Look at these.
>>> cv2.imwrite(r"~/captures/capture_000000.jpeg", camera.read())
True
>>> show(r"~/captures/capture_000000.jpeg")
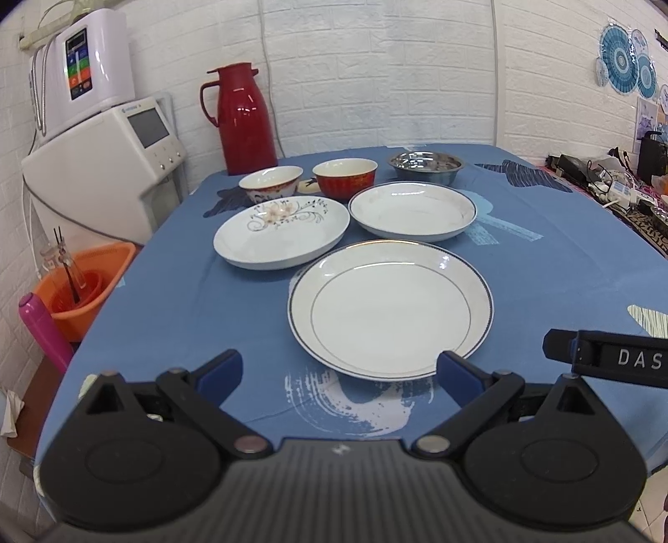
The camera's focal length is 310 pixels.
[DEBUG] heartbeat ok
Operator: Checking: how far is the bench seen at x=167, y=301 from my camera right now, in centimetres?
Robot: Approximately 33.1 cm.
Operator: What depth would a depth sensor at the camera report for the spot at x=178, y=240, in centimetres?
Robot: Its depth is about 46.3 cm.
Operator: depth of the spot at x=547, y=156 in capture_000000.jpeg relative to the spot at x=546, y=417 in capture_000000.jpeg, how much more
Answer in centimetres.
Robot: It's 82.6 cm deeper.
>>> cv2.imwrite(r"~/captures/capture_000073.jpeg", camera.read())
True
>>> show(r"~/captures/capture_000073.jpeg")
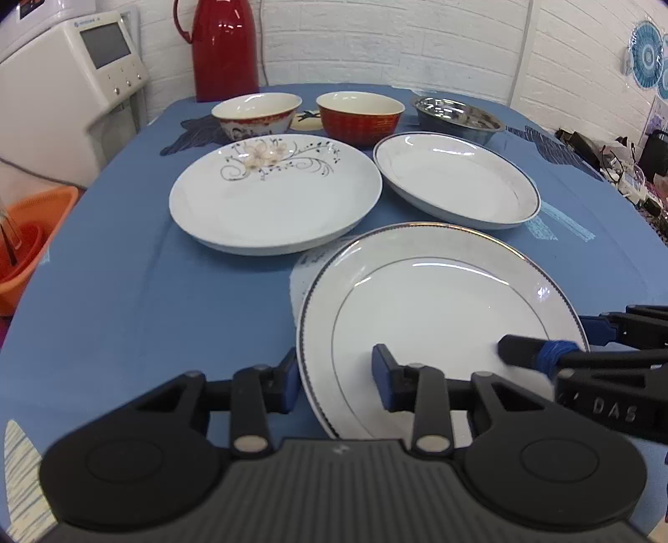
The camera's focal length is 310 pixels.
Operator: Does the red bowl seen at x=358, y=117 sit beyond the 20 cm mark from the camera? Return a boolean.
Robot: True
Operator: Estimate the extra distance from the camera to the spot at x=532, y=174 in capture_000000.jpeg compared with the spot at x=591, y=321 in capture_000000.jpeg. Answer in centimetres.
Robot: 34.8 cm farther.
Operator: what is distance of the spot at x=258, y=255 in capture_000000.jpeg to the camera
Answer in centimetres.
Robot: 38.8 cm.
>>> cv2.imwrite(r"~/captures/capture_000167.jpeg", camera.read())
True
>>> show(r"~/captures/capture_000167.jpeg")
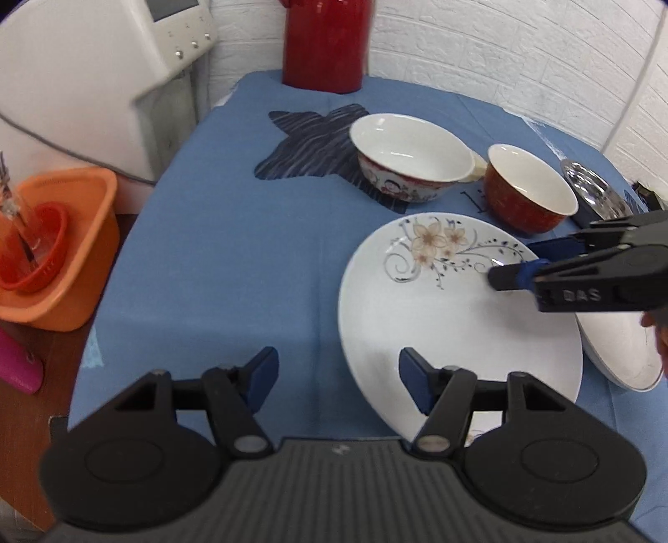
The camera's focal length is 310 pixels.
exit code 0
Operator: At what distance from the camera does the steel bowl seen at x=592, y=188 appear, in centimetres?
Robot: Around 32.8 cm.
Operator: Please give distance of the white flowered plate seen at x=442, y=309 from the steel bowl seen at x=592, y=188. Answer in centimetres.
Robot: Just about 34.5 cm.
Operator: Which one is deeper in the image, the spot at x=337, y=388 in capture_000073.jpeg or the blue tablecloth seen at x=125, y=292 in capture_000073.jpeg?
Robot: the blue tablecloth seen at x=125, y=292 in capture_000073.jpeg
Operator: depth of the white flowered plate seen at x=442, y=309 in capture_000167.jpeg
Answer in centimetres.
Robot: Approximately 21.0 cm.
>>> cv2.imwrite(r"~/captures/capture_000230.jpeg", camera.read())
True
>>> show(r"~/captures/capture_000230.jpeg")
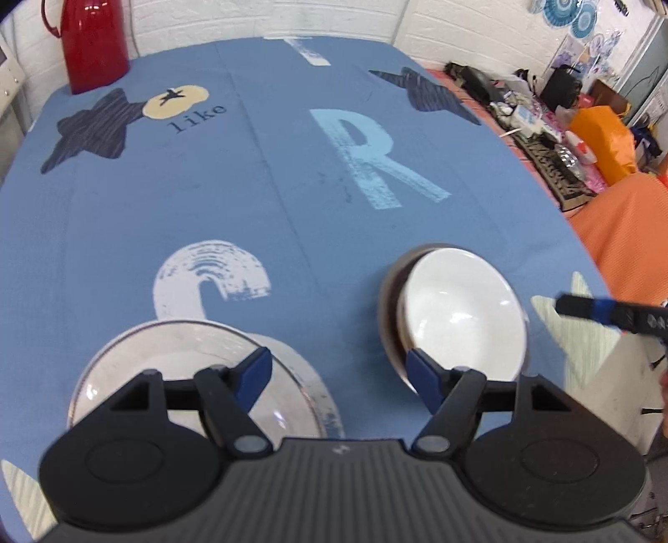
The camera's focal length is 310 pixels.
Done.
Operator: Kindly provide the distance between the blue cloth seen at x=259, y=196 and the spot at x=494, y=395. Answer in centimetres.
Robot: Looks like 28.2 cm.
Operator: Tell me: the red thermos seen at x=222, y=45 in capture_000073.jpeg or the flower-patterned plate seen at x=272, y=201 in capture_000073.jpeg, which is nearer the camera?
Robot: The flower-patterned plate, by the look of it.
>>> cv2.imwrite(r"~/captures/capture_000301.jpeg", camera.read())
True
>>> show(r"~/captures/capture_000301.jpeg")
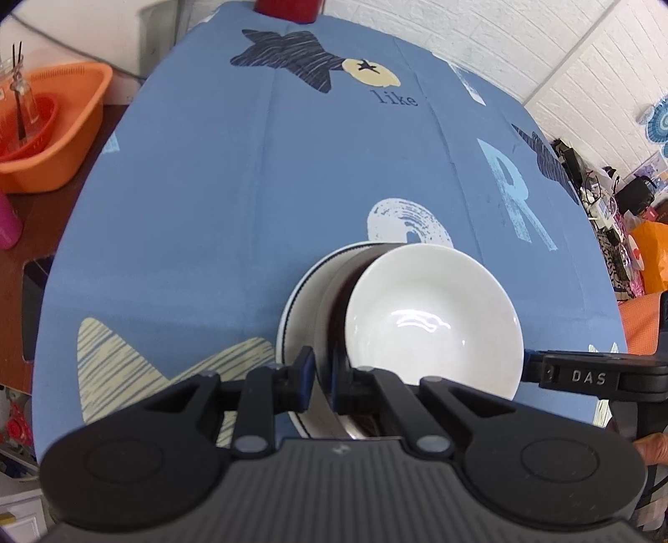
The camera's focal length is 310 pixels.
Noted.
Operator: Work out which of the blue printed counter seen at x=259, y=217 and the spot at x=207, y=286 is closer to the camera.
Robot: Closer: the spot at x=207, y=286
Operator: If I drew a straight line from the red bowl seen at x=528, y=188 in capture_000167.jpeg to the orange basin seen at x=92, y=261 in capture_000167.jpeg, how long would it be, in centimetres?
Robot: That's roughly 55.3 cm.
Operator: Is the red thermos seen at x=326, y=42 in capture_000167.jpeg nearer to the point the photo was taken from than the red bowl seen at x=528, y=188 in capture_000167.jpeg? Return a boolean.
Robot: False
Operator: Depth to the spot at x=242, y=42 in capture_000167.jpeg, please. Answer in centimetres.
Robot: It's about 42.6 cm away.
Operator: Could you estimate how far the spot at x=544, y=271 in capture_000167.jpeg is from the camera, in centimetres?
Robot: Maybe 15.8 cm.
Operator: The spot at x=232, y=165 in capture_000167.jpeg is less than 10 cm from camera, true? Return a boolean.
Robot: False
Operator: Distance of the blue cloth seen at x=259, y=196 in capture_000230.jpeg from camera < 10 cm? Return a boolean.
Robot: False
